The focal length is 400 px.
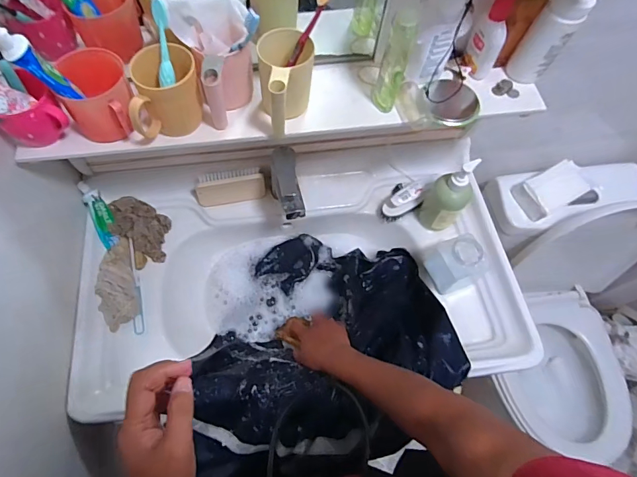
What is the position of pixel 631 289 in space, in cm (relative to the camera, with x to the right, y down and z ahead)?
(135.4, 22.4, 190.4)

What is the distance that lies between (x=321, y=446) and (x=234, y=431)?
0.151 m

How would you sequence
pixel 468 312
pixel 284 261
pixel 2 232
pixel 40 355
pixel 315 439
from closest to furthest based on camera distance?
pixel 2 232, pixel 40 355, pixel 315 439, pixel 468 312, pixel 284 261

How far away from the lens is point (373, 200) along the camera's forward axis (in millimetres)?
910

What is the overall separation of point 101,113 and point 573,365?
142.3 cm

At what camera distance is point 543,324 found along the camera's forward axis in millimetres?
1337

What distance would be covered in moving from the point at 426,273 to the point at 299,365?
32.1 centimetres

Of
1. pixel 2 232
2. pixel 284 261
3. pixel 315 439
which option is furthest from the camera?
pixel 284 261

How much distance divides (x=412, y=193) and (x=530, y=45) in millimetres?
314

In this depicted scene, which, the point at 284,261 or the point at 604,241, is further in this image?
the point at 604,241

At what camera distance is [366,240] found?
911mm

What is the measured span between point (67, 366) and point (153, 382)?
1.402ft

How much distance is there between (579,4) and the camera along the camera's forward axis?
0.560m

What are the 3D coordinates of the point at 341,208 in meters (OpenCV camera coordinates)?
(0.048, -0.067, 0.905)

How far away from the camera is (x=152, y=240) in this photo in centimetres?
80.3

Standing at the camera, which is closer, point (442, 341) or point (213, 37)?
point (213, 37)

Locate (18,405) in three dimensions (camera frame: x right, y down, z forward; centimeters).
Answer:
(-40.2, 22.5, 50.4)

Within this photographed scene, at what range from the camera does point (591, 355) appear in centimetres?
122.7

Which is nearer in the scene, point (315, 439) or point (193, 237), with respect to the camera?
point (315, 439)

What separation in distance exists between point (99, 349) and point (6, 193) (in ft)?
1.004

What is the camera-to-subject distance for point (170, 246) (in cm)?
82.3

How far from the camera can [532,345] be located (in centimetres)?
74.6

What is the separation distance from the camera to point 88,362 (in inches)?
26.10
